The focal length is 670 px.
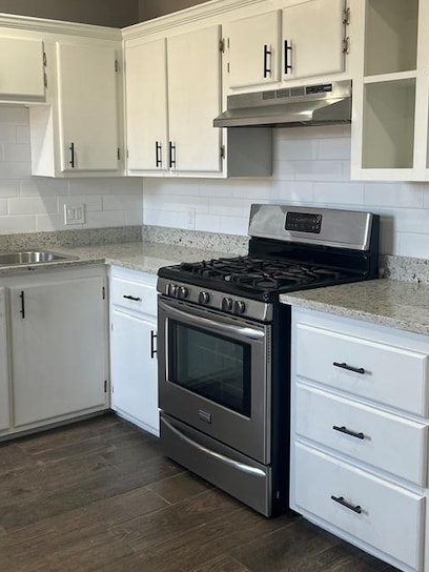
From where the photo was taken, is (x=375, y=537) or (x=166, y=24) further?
(x=166, y=24)

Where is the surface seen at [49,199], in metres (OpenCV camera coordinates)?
(-1.00, -0.53, 4.06)

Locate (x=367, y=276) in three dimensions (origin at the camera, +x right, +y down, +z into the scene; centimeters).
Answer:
(66, -5, 289)

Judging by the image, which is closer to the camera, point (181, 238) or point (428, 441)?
point (428, 441)

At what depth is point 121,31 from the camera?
3841 millimetres

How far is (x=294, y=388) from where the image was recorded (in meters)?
2.62

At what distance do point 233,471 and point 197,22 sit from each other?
2168mm

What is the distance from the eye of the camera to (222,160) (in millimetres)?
3326

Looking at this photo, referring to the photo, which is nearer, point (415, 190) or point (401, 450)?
point (401, 450)

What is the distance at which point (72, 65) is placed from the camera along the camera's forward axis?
3.69 metres

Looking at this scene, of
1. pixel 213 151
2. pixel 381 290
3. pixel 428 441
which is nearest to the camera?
pixel 428 441

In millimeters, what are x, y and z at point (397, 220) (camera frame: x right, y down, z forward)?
(790, -285, 2892)

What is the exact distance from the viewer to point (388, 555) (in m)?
2.37

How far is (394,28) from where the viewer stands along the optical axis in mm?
2646

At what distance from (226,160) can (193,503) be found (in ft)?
5.24

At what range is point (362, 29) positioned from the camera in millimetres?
2549

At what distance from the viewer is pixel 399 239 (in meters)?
2.89

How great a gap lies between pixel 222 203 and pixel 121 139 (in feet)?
2.39

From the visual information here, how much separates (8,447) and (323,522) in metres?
1.66

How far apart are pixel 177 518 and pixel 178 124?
1958 mm

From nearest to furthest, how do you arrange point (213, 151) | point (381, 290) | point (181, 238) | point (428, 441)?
point (428, 441), point (381, 290), point (213, 151), point (181, 238)

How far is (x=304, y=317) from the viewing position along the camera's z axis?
8.34ft

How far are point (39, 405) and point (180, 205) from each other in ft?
4.80
